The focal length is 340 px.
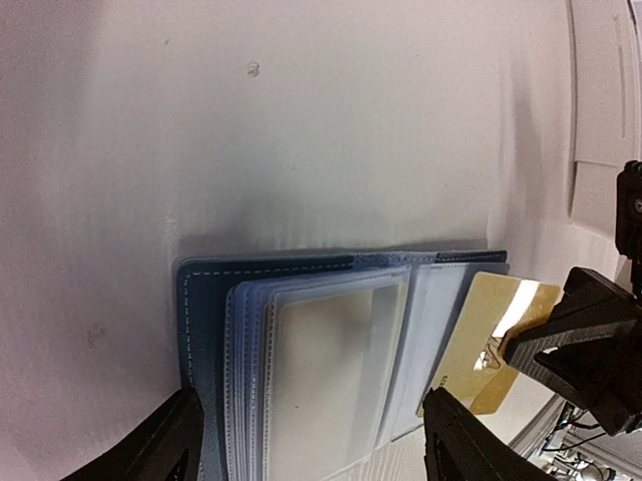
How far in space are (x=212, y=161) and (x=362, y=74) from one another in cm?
6.1

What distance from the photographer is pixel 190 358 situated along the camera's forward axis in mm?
98

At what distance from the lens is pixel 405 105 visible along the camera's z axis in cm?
12.2

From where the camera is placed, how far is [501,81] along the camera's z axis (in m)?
0.155

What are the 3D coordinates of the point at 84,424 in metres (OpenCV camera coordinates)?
(-0.073, 0.061, 0.082)

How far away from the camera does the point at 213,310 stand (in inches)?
3.89

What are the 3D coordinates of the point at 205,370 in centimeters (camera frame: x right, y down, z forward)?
(-3.4, 4.3, 10.1)

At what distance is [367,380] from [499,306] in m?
0.067

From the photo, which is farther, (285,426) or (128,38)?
(285,426)

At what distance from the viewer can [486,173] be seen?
15.9 cm

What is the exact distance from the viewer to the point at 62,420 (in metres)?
0.078

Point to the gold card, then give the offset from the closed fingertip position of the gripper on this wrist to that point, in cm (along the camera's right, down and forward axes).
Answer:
(479, 330), offset (7.7, -0.9, 4.6)

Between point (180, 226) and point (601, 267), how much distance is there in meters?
0.560

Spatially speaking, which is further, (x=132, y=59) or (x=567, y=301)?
(x=567, y=301)

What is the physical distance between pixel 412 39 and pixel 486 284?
10.5 cm

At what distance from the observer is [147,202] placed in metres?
0.084

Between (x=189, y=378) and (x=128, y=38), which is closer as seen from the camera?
(x=128, y=38)

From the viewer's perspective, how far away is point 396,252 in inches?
5.27
